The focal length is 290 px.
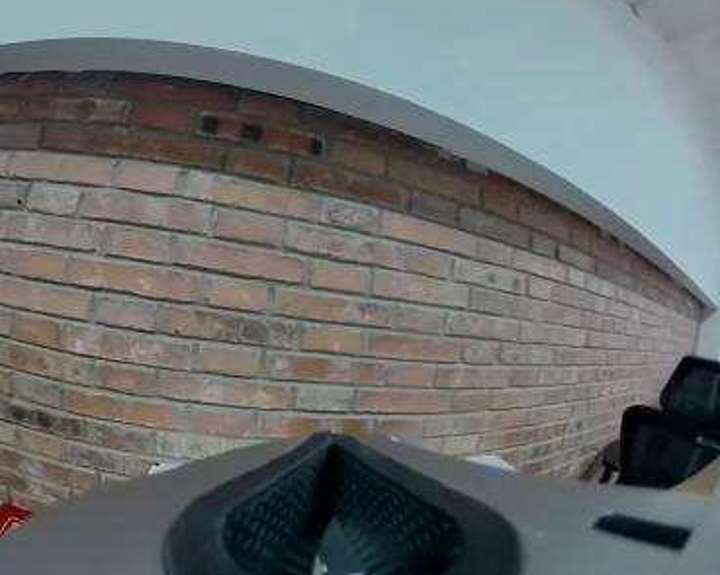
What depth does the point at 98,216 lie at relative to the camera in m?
0.384

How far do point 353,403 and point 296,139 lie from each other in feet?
1.696

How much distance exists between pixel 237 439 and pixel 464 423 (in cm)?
51.7

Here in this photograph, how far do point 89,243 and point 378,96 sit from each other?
0.541 m

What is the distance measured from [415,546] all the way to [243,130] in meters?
0.577

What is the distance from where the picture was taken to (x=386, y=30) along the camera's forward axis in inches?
15.46

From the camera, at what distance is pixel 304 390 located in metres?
0.525

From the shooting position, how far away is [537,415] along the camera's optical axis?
0.772 metres

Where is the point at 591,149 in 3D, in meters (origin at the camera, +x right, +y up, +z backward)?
(0.579, 0.337, -0.602)

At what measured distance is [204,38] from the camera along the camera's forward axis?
302mm

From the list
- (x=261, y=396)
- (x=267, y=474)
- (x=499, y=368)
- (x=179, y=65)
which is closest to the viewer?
(x=267, y=474)

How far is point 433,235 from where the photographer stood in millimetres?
608

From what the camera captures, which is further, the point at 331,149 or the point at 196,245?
the point at 331,149

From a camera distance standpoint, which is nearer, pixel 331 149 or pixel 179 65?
pixel 179 65

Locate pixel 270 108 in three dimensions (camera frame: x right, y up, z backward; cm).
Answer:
(-15.8, 33.2, -47.8)

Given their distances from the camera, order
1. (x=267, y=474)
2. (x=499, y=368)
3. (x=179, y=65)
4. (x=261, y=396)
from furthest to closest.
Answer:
1. (x=499, y=368)
2. (x=261, y=396)
3. (x=179, y=65)
4. (x=267, y=474)

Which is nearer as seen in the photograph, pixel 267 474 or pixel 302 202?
pixel 267 474

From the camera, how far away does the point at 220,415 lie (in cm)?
47.2

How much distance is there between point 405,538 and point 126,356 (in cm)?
53.9

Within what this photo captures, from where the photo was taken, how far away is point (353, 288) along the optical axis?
0.550 meters

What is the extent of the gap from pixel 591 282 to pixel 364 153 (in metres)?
0.832

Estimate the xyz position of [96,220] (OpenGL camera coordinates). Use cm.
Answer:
(-44.4, 11.8, -38.3)

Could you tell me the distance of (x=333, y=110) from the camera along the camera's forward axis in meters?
0.519
